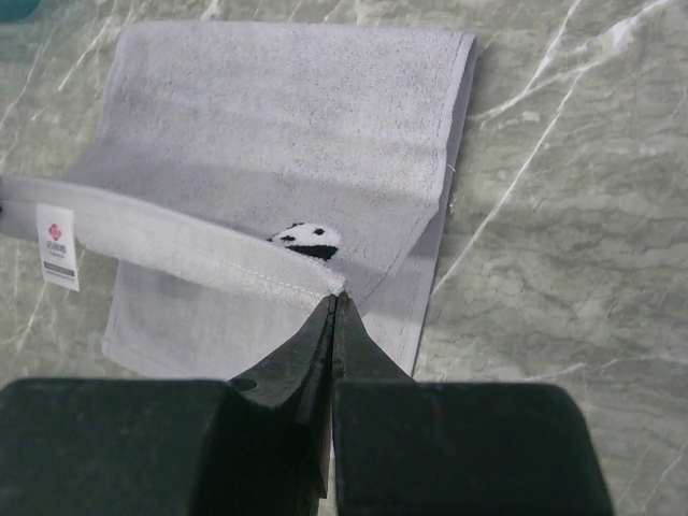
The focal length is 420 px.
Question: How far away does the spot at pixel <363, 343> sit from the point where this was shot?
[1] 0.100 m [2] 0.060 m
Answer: 1

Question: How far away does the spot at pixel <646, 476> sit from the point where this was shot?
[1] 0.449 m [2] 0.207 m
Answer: 2

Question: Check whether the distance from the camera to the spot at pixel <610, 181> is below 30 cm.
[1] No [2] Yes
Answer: 2

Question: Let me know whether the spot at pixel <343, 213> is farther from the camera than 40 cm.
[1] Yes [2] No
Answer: 2

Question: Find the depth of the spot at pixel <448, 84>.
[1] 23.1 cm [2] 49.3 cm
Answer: 1

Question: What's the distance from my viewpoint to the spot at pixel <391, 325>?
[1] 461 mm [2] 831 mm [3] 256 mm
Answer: 3

